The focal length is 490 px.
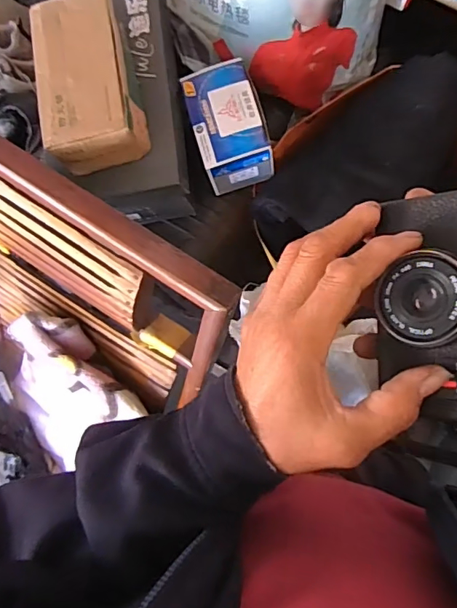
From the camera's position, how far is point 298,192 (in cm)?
61.5

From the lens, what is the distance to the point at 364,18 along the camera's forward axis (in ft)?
2.03

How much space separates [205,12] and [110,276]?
1.174ft

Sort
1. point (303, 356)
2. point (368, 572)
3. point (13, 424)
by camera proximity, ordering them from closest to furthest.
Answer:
point (303, 356)
point (368, 572)
point (13, 424)

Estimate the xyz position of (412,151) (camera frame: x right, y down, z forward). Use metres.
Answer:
(0.230, -0.191, 0.615)

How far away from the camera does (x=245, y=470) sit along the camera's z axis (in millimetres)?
275

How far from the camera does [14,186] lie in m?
0.54

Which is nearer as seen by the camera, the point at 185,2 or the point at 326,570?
the point at 326,570

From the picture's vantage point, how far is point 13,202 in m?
0.55

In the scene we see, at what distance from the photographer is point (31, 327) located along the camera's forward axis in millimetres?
702

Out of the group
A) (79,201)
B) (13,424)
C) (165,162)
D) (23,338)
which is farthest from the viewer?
(13,424)

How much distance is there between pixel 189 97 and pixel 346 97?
0.21 meters

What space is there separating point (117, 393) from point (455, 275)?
0.57 meters

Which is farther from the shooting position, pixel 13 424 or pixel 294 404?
pixel 13 424

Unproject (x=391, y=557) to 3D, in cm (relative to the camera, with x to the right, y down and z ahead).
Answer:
(9.6, 15.0, 29.0)

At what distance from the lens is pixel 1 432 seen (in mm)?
900

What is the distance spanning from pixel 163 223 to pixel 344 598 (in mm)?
527

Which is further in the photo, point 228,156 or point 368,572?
point 228,156

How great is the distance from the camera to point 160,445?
0.29 m

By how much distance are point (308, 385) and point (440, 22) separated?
898 millimetres

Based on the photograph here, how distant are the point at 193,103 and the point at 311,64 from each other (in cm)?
16.1

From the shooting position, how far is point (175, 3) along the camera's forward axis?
658mm

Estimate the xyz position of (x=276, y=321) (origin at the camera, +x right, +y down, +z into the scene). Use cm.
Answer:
(2.6, 0.9, 26.3)
